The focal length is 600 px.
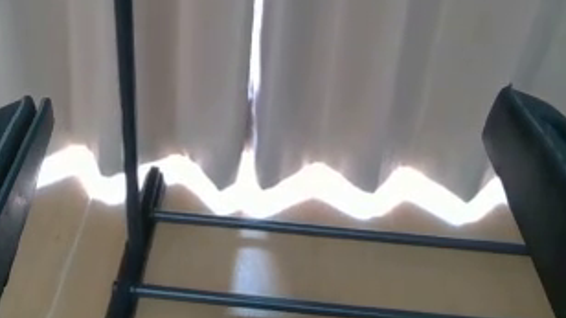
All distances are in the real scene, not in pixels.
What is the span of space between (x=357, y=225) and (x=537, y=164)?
0.924 m

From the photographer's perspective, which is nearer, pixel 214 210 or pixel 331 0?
pixel 331 0

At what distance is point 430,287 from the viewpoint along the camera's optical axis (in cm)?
101.1

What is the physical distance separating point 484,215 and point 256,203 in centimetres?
40.9

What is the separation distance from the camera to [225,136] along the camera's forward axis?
3.425 feet

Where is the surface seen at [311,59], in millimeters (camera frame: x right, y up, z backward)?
(43, 161, -974)

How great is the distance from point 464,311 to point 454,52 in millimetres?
405

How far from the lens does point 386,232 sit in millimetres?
1078

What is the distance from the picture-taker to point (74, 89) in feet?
3.422

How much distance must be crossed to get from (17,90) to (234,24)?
1.290ft

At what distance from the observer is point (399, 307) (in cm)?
98.0

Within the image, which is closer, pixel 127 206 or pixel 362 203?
pixel 127 206

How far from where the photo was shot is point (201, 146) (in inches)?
42.64

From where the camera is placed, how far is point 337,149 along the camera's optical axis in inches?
43.12

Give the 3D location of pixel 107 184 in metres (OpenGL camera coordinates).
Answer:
(-0.326, -0.046, -1.097)

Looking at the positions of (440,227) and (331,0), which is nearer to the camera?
(331,0)

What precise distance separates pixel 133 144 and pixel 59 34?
0.272 metres

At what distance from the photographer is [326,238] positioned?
106.8 centimetres

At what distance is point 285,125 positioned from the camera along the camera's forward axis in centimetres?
103.9

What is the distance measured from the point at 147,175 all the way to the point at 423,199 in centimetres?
50.7

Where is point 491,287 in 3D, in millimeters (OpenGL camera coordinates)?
(332, -206, -1022)
